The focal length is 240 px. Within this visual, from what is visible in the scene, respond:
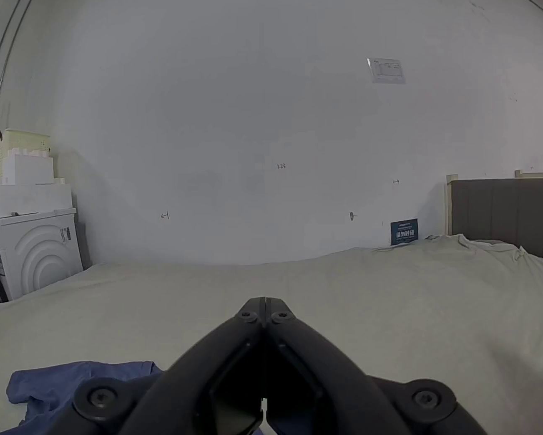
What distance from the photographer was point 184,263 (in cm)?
122.0

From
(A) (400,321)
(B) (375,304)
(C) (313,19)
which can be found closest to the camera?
(A) (400,321)

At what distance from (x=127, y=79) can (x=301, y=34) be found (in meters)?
1.083

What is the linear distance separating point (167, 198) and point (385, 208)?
1.173 meters

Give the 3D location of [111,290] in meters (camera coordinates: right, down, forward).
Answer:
(-0.632, 0.307, 0.780)

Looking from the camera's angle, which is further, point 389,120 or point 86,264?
point 86,264

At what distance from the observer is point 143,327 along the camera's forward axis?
21.73 inches

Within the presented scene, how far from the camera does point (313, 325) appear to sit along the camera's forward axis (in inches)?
21.91

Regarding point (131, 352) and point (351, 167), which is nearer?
point (131, 352)

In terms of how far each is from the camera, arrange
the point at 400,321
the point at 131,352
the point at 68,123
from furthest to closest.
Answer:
the point at 68,123 > the point at 400,321 > the point at 131,352

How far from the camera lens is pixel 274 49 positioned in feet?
3.523

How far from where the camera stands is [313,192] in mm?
1171

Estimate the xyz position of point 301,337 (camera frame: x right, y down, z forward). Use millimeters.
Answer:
(11, 44, 80)

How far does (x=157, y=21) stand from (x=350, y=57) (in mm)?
1238

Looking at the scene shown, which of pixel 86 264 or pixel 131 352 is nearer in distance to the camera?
pixel 131 352

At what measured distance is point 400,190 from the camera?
1.161m

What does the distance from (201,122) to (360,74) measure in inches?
36.07

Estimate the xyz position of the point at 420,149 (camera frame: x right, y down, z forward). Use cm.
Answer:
(84.7, -36.5, 113.1)

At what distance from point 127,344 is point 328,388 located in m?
0.622

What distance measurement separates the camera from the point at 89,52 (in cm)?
106.1

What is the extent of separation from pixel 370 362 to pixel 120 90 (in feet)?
5.577

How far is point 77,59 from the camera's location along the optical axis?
106.5 cm

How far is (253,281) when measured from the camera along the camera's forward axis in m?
0.894
